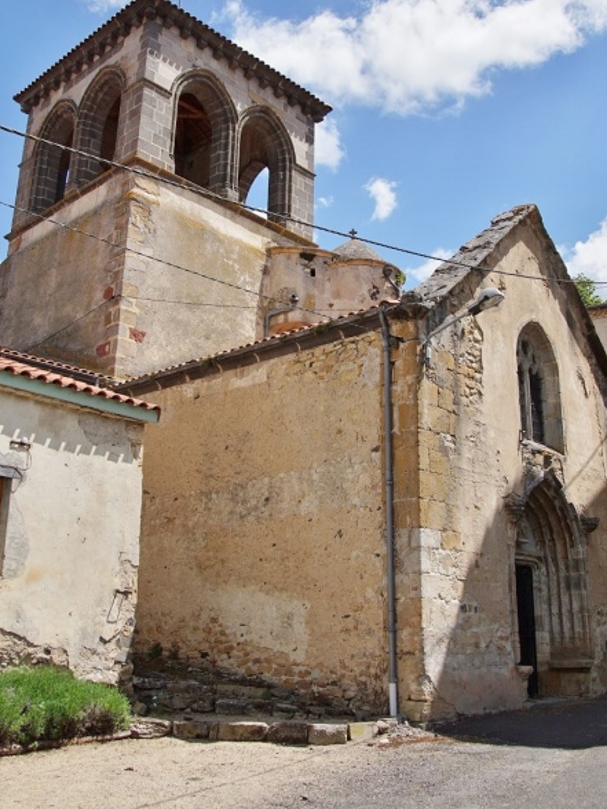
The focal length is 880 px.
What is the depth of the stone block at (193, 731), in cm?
812.5
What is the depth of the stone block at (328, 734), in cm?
790.2
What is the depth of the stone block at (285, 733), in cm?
801.6
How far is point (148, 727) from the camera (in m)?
8.055
